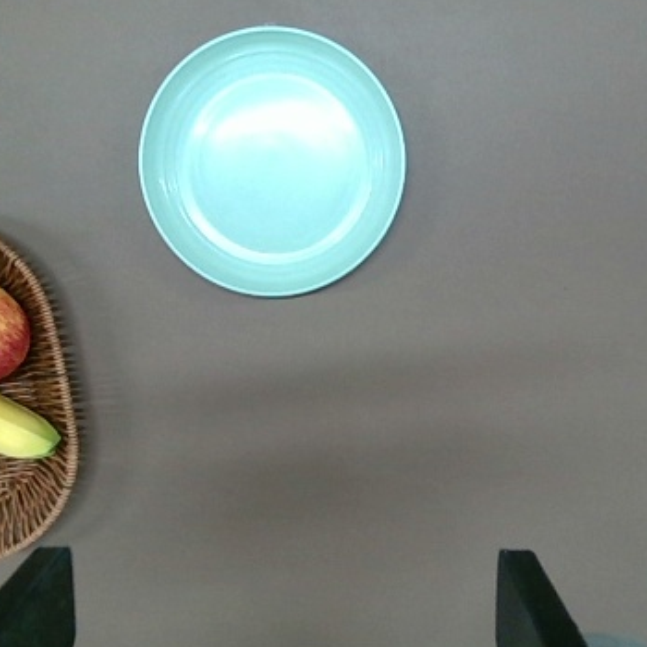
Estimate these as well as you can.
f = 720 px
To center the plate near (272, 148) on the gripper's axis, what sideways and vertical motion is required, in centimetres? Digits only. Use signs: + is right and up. (-3.6, 13.9)
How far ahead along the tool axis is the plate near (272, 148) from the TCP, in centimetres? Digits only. 39.5
